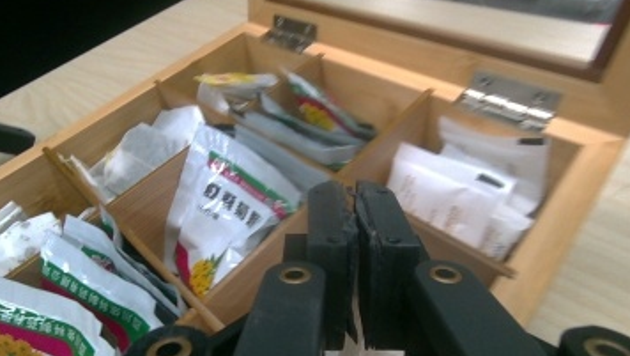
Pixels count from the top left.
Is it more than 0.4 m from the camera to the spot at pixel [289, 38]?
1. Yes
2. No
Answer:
2.
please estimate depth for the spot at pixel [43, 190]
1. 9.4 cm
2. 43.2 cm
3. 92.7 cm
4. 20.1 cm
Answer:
4.
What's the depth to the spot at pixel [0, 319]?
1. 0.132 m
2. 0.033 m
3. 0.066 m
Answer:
1.
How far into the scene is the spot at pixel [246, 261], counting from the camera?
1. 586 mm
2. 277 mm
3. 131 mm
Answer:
3.
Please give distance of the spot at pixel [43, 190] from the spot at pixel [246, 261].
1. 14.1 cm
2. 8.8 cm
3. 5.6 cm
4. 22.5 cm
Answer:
1.
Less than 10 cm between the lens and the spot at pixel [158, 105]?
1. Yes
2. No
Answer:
2.
